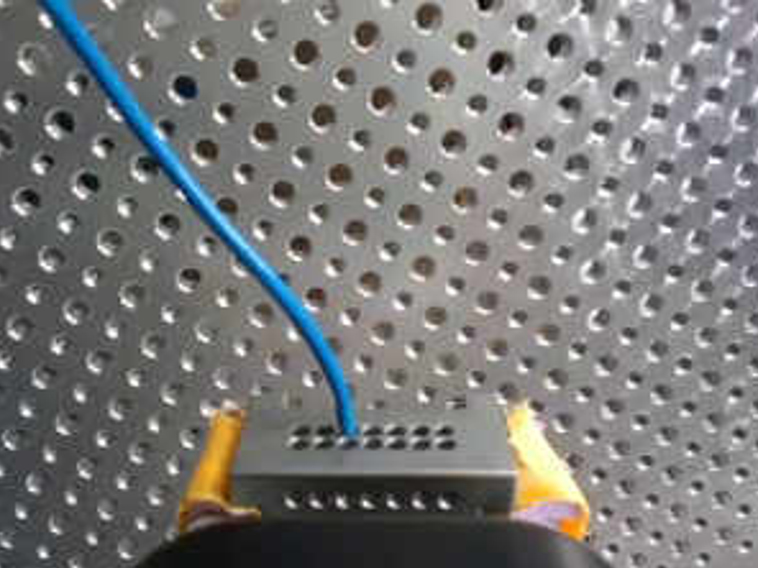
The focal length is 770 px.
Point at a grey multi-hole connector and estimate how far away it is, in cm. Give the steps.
Pixel: (426, 464)
Edges: (236, 458), (510, 455)
Span in pixels = sqrt((510 - 236)**2 + (458 - 455)**2) = 274 px
Physical span ~ 3.9 cm
Depth = focal length * physical span / span in pixels = 770 * 3.9 / 274 = 11.0 cm
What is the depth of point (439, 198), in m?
0.268
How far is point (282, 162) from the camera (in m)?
0.257
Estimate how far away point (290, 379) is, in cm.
28.9
